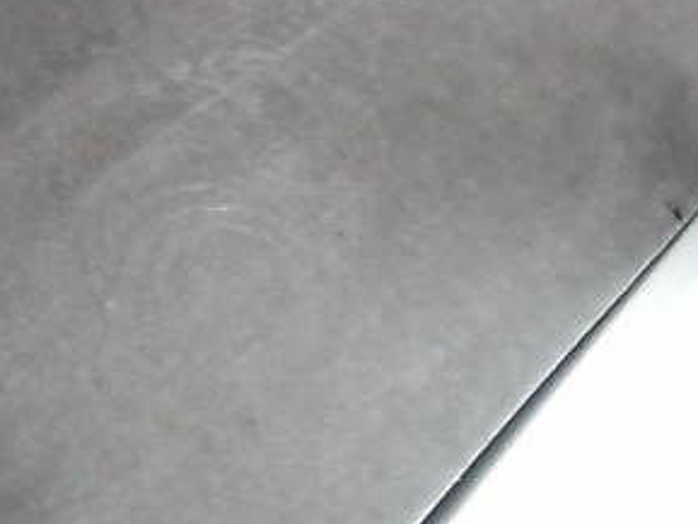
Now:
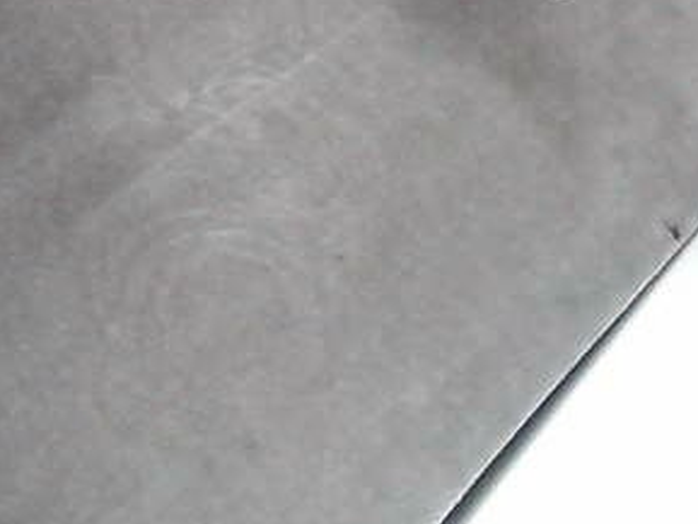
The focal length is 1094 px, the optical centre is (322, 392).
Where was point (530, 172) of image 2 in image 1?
[531, 151]
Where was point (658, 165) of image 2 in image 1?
[660, 145]
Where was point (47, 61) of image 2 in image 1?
[46, 32]
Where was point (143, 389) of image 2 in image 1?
[142, 365]
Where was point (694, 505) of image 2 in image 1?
[692, 487]
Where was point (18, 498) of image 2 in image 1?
[15, 472]
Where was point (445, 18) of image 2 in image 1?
out of view
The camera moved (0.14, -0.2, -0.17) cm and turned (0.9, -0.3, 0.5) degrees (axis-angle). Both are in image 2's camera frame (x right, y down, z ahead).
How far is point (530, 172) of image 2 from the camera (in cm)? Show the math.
In image 1: (531, 151)
Lens distortion: small
Corrected for the turn = (531, 151) rotated by (-0.9, 0.3, -0.5) degrees = (534, 167)
Disparity in y = 167 - 172 = -5 px, too small to triangulate
Depth by eye ≈ 41.4 cm
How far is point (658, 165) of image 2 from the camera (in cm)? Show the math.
In image 1: (660, 145)
Lens distortion: small
Corrected for the turn = (660, 145) rotated by (-0.9, 0.3, -0.5) degrees = (663, 160)
Disparity in x = 663 - 658 = 5 px, too small to triangulate
Depth by eye ≈ 44.5 cm
